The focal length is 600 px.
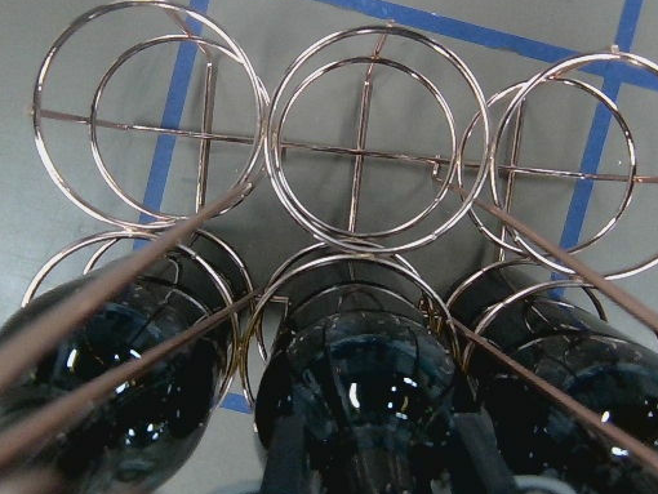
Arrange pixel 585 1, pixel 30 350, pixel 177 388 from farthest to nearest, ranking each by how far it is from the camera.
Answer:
pixel 585 1
pixel 177 388
pixel 30 350

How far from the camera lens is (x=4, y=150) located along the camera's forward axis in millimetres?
336

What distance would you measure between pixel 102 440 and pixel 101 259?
20.0 cm

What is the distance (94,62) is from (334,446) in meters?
0.276

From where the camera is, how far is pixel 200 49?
0.325 m

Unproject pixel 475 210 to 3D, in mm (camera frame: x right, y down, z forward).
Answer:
(84, -21, 339)

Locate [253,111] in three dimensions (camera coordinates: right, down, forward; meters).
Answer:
(-0.042, -0.076, 0.334)

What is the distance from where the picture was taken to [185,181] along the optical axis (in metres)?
0.339

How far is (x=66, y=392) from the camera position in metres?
0.170

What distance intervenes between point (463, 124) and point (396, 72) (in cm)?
4.8

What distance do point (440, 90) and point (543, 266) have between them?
4.45 inches

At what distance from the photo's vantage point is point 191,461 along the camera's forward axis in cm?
35.6

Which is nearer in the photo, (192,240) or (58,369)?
(58,369)

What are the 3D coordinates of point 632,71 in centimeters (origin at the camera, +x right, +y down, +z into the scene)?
(17.3, -10.0, 33.2)

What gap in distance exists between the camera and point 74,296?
0.632 feet

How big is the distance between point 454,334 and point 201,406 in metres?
0.100

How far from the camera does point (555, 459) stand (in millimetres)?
185

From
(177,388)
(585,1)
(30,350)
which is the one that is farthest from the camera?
(585,1)

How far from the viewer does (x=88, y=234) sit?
0.342 meters

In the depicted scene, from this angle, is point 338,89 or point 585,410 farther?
point 338,89

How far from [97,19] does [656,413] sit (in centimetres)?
32.4

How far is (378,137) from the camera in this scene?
33.6 centimetres

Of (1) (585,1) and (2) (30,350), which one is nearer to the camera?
(2) (30,350)
